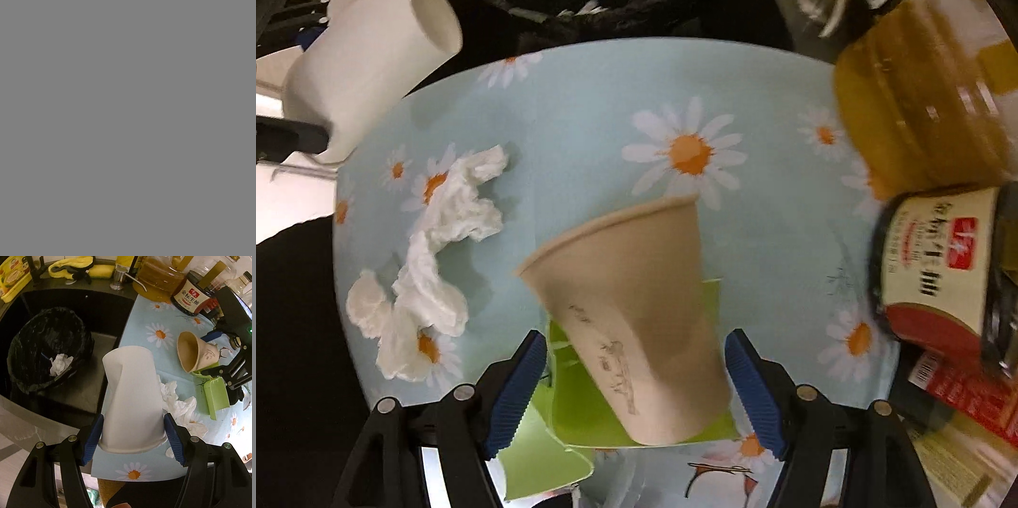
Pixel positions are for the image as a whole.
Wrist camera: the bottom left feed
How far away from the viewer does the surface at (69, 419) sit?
approximately 32.6 cm
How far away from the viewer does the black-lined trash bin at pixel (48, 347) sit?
approximately 34.7 cm
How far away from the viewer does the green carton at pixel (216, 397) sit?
approximately 21.3 cm
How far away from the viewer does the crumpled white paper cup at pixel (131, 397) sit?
approximately 10.0 cm
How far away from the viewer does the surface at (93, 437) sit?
approximately 8.4 cm
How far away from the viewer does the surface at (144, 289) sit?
approximately 19.7 cm
